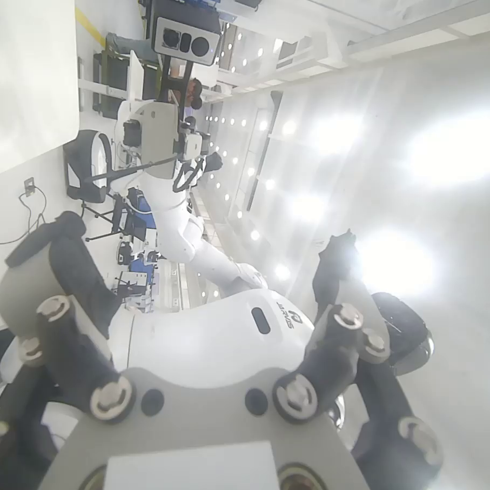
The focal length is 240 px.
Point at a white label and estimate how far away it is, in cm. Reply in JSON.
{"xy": [232, 481], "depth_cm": 4.7}
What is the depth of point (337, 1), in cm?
459.0
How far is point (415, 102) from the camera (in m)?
3.877
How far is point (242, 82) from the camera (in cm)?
645.3
